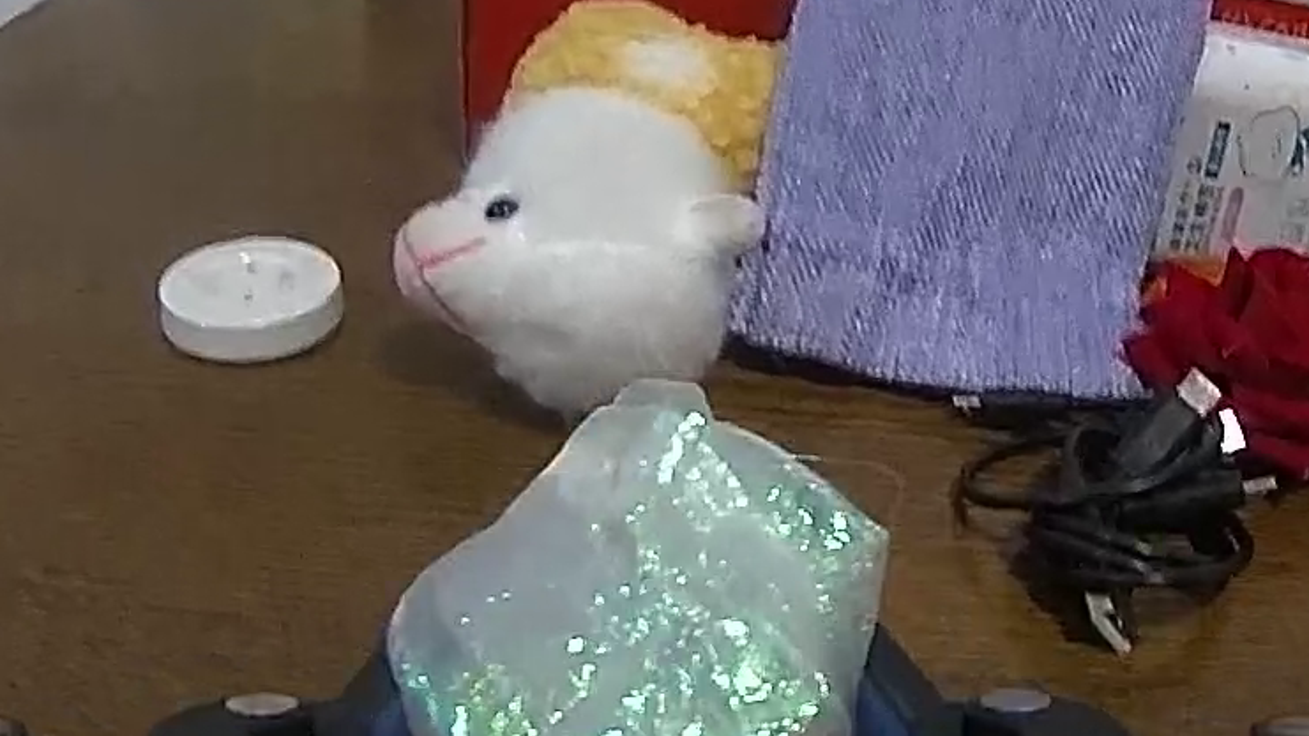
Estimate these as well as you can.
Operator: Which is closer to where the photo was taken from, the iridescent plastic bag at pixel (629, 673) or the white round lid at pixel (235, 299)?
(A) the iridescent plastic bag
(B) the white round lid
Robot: (A) the iridescent plastic bag
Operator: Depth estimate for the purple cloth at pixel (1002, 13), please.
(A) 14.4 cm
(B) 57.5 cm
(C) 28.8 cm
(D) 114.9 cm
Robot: (C) 28.8 cm
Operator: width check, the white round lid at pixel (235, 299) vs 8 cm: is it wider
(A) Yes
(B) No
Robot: (B) No
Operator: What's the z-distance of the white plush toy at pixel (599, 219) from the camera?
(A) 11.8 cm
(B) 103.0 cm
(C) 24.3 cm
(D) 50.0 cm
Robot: (C) 24.3 cm
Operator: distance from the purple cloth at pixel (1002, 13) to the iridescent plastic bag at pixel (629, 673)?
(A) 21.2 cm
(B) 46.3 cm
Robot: (A) 21.2 cm
